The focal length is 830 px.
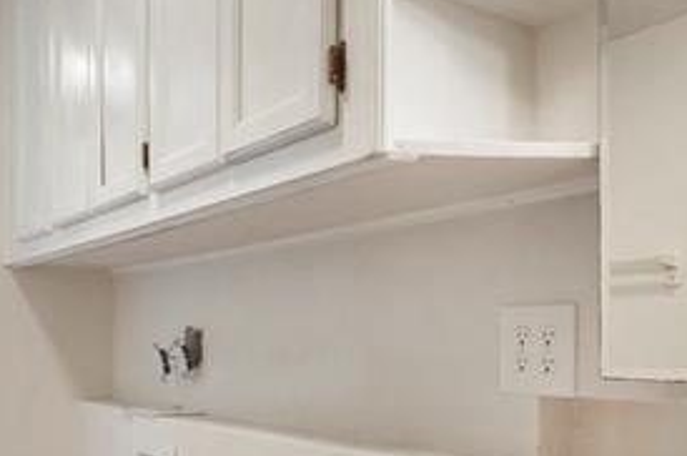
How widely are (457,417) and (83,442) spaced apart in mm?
1476

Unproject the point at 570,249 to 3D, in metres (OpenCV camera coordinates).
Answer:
(0.31, 0.03, 1.13)

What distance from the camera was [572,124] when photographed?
114 cm

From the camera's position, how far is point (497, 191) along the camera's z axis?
121cm

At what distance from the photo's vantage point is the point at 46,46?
213 cm

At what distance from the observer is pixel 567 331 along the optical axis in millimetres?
1109

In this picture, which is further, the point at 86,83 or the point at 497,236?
the point at 86,83

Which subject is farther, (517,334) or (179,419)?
(179,419)

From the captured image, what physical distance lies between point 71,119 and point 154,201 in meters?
0.52

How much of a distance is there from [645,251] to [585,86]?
264 mm

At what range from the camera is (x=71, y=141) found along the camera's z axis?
6.42ft

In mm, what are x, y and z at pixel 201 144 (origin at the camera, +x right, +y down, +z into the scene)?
(-230, -133, 1375)

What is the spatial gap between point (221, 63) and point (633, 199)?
67cm

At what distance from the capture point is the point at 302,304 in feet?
5.43

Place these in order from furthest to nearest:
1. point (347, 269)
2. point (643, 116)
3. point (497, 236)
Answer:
point (347, 269) → point (497, 236) → point (643, 116)

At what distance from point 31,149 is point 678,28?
1.72 metres

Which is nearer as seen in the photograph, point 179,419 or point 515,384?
point 515,384

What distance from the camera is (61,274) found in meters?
2.47

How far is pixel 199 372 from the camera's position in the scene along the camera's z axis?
78.9 inches

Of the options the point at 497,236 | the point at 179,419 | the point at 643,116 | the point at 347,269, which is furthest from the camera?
the point at 179,419

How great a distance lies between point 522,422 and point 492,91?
462 millimetres

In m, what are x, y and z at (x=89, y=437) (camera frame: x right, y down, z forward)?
(-0.73, 0.60, 2.33)

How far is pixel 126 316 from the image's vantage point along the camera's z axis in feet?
8.08
